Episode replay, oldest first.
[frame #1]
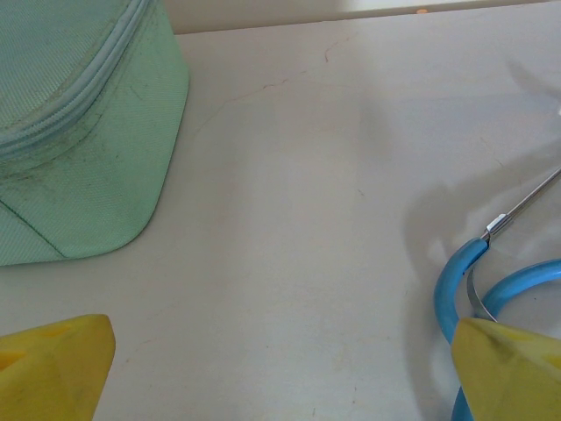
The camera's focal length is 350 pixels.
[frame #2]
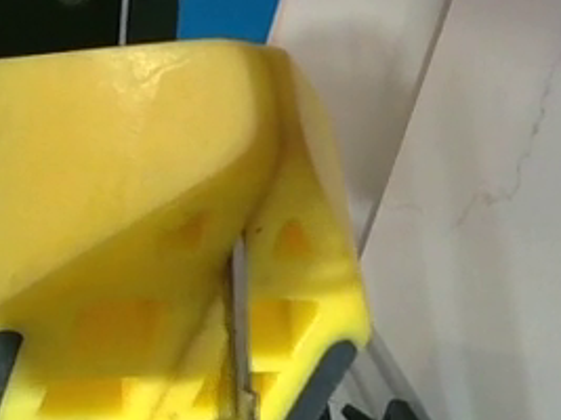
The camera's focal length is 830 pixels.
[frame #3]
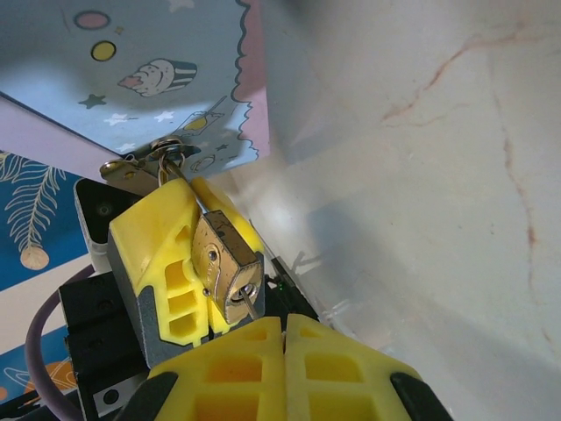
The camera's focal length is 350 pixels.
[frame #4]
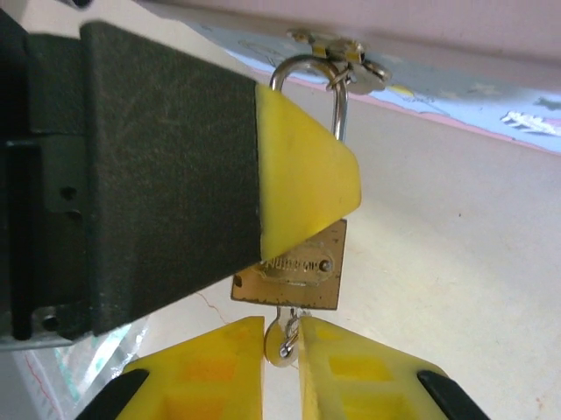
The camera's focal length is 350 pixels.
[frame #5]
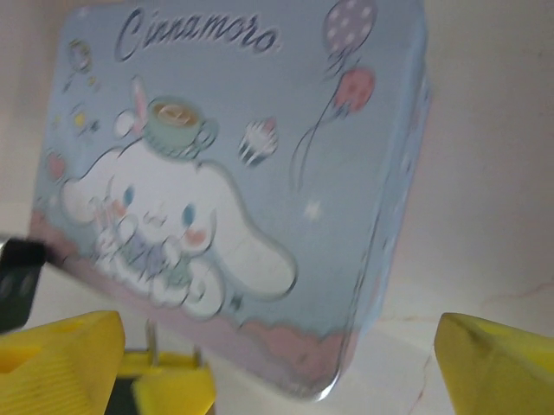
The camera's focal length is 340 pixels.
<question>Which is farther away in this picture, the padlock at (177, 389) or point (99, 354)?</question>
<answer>padlock at (177, 389)</answer>
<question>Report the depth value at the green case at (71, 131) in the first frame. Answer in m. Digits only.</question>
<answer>0.156</answer>
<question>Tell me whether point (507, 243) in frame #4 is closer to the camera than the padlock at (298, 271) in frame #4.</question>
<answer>nope</answer>
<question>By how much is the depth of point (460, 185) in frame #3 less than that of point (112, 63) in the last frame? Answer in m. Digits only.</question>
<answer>0.077</answer>
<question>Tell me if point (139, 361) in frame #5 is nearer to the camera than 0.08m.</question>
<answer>nope</answer>
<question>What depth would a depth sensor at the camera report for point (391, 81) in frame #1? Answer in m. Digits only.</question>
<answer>0.282</answer>
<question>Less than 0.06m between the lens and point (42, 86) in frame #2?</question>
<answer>nope</answer>
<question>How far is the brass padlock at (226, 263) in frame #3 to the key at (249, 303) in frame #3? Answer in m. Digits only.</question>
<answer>0.018</answer>
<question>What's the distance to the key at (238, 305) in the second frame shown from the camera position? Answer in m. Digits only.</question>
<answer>0.089</answer>
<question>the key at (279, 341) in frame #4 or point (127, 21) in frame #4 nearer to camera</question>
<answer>key at (279, 341) in frame #4</answer>
